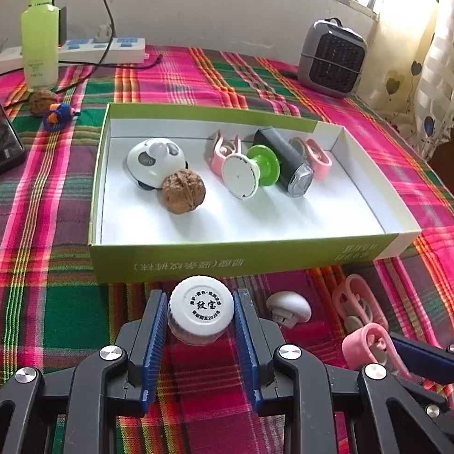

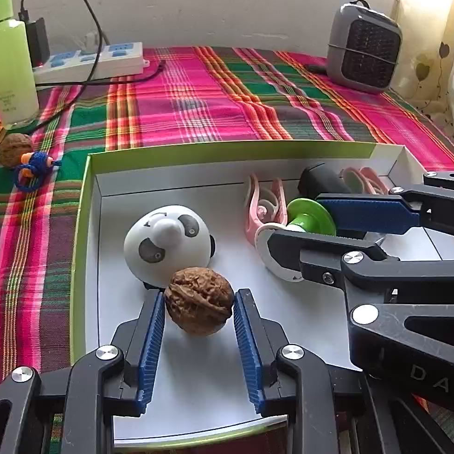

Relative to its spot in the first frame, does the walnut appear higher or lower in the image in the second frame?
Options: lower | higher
lower
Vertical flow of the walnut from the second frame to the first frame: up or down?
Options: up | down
up
